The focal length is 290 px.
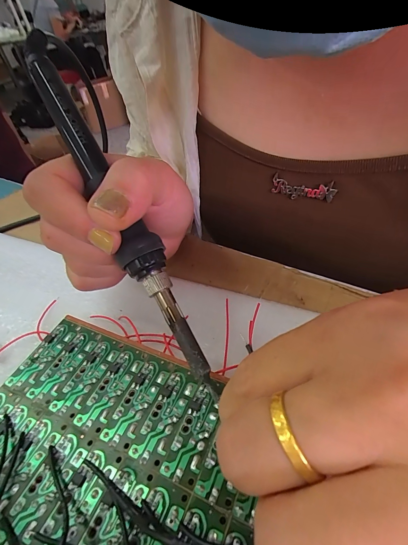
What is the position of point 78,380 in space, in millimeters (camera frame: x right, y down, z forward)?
(-65, 56, 147)

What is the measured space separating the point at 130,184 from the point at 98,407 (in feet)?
0.34

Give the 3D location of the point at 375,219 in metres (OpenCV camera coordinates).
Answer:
(0.109, -0.034, 0.182)

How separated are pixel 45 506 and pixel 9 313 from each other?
13.7cm

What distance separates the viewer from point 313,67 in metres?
0.17

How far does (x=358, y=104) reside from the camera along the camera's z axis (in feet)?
0.54

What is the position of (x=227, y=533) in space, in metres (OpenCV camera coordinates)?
(0.008, 0.093, 0.102)

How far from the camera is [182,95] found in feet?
0.70

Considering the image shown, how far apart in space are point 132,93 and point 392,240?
234mm

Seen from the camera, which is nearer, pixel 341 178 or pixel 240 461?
pixel 240 461

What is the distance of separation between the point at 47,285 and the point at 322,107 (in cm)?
22.7

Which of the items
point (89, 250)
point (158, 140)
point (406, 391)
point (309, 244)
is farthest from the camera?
point (158, 140)

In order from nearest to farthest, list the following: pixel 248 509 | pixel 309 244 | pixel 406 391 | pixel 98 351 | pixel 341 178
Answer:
pixel 406 391, pixel 248 509, pixel 98 351, pixel 341 178, pixel 309 244

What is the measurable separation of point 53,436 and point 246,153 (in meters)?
0.21

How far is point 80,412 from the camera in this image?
0.446ft

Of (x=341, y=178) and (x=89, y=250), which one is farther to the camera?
(x=341, y=178)

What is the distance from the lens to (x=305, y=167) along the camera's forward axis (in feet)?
0.63

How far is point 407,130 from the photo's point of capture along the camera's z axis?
0.515 ft

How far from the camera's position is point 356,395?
6.0 cm

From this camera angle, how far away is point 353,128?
17.1 centimetres

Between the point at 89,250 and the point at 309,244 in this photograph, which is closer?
the point at 89,250

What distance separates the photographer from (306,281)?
0.20m

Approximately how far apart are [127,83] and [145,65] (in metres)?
0.05
